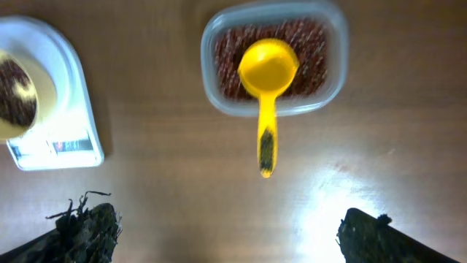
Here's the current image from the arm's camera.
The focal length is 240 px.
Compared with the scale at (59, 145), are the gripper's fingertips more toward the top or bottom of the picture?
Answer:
The gripper's fingertips are closer to the bottom edge than the scale at (59, 145).
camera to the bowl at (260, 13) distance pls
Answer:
The bowl at (260, 13) sits about 25.9 cm away.
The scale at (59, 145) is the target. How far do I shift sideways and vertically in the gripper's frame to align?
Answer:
It's 27.7 cm to the left and 10.5 cm down.
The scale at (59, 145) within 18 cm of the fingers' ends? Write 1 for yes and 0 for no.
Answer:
0
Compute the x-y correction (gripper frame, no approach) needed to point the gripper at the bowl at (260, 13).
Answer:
The in-plane displacement from the gripper axis to the bowl at (260, 13) amounts to 3.0 cm to the right and 8.1 cm up.
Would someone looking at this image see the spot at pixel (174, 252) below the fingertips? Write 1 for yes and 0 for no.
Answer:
1.
